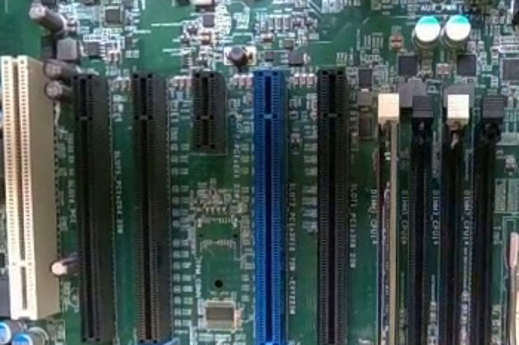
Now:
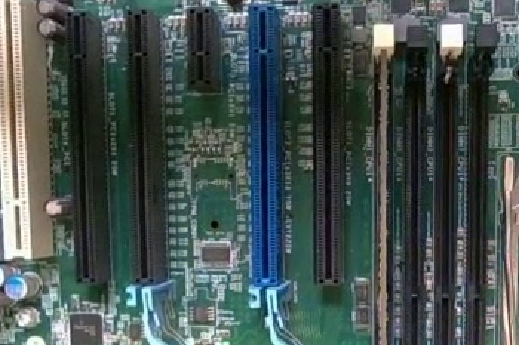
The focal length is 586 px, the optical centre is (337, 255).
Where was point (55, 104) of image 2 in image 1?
[62, 162]
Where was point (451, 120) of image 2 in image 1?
[457, 185]
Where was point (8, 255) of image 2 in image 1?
[14, 315]
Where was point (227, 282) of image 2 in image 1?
[231, 341]
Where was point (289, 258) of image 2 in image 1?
[293, 319]
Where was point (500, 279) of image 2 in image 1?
[504, 343]
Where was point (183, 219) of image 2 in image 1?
[187, 278]
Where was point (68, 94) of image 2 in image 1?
[75, 153]
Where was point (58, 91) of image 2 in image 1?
[65, 148]
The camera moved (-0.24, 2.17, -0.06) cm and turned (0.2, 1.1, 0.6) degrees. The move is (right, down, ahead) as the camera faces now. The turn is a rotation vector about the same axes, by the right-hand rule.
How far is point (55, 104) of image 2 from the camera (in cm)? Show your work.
Match in image 1: (62, 162)
Lens distortion: small
Corrected for the turn = (62, 162) rotated by (-0.2, -1.1, -0.6) degrees = (47, 166)
Shift in y = 166 − 104 = 62 px
Pixels from centre = 166 − 255 = -89 px
Depth = (focal length × move down − pixels from centre × move ahead) ÷ shift = (586 × 2.17 − (-89) × (-0.06)) ÷ 62 = (1271.62 − 5.34) ÷ 62 = 1266.28 ÷ 62 = 20.4 cm
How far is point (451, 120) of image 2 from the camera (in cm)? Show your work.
Match in image 1: (457, 185)
Lens distortion: small
Corrected for the turn = (457, 185) rotated by (-0.2, -1.1, -0.6) degrees = (445, 186)
Shift in y = 186 − 120 = 66 px
Pixels from centre = 186 − 255 = -69 px
Depth = (focal length × move down − pixels from centre × move ahead) ÷ shift = (586 × 2.17 − (-69) × (-0.06)) ÷ 66 = (1271.62 − 4.14) ÷ 66 = 1267.48 ÷ 66 = 19.2 cm
